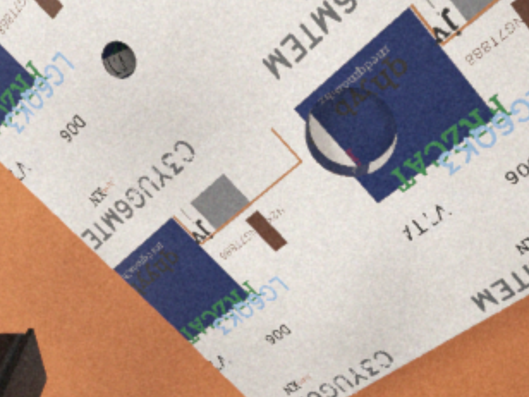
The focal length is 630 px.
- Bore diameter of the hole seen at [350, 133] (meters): 0.031
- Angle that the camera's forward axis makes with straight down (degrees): 27
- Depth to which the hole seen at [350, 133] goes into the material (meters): 0.011
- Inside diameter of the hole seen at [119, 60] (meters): 0.013
